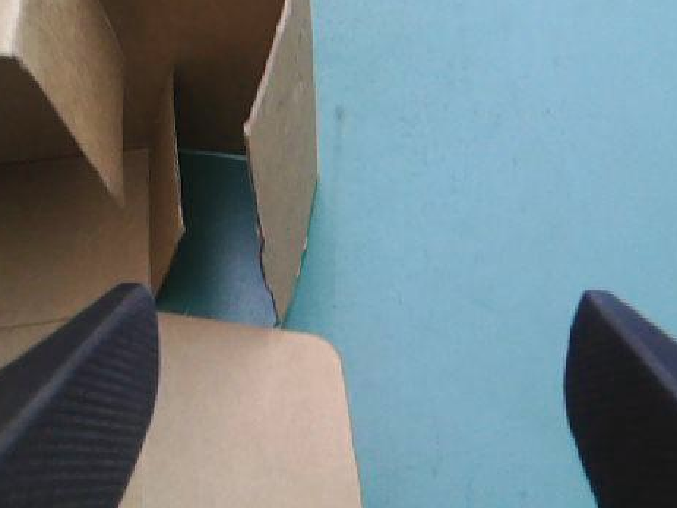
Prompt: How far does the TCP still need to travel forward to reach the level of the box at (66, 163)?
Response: 289 millimetres

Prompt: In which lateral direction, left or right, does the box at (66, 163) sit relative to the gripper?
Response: left

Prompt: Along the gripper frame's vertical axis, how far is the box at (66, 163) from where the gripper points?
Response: down 85 millimetres

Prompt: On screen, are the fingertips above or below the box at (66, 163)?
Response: below

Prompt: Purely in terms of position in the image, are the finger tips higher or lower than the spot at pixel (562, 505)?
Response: higher

